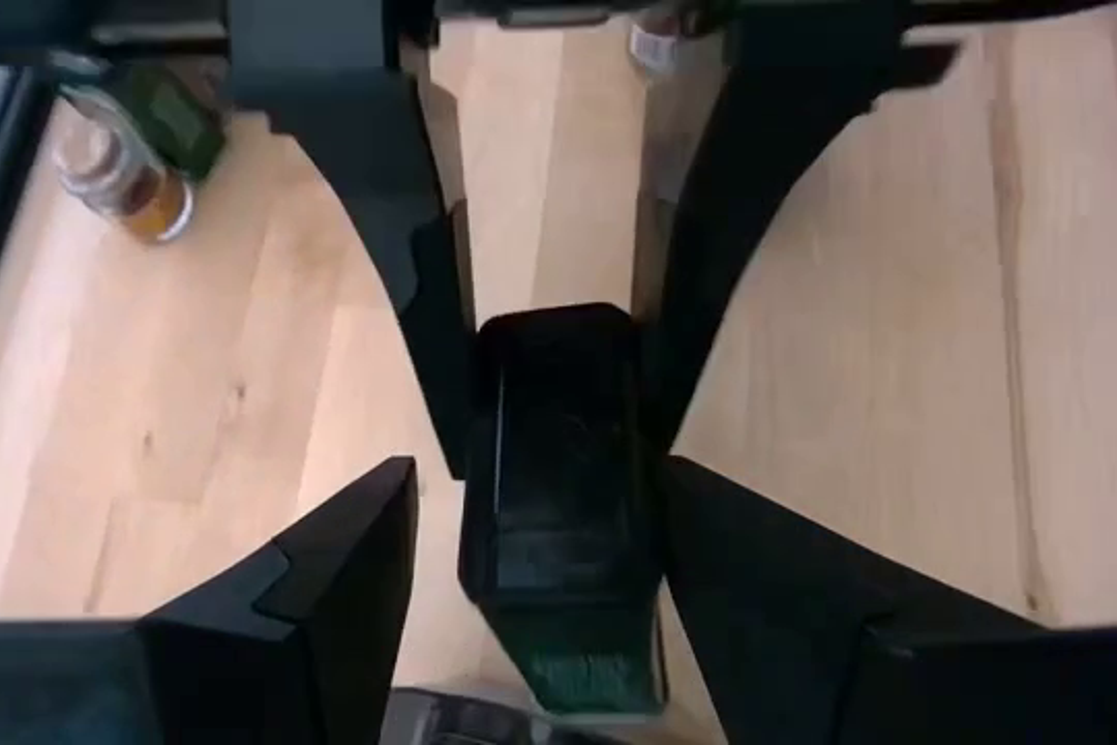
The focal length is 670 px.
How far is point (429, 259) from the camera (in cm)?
10.5
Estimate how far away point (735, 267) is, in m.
0.102
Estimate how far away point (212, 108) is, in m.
0.346
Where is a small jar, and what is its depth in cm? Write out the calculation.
Position in the image: (116, 176)
Edges: (101, 213), (148, 147)
Apparent span = sqrt((148 - 101)^2 + (213 - 147)^2) = 81 px
Physical span: about 3.9 cm
Distance = focal length * physical span / apparent span = 670 * 3.9 / 81 = 32.3 cm
